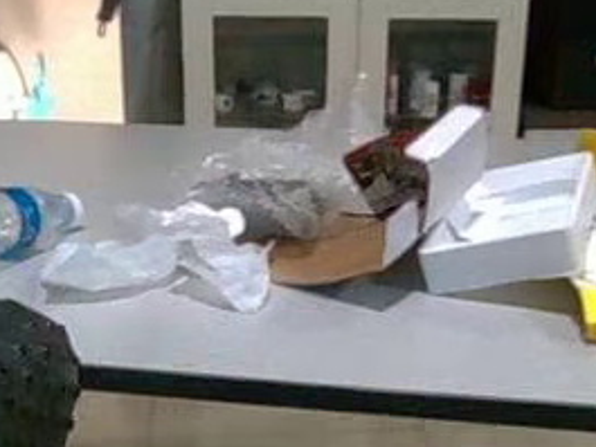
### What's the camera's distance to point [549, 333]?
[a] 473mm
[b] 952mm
a

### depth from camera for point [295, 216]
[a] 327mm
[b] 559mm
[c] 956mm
b

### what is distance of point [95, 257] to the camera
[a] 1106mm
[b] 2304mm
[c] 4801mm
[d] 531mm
d

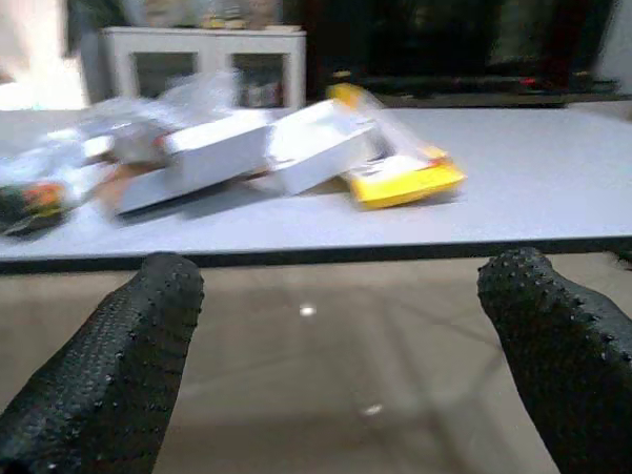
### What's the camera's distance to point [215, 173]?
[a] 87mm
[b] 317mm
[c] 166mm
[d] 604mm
b

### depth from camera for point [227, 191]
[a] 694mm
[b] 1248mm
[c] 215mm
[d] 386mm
d

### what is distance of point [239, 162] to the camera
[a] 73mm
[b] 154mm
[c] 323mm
c

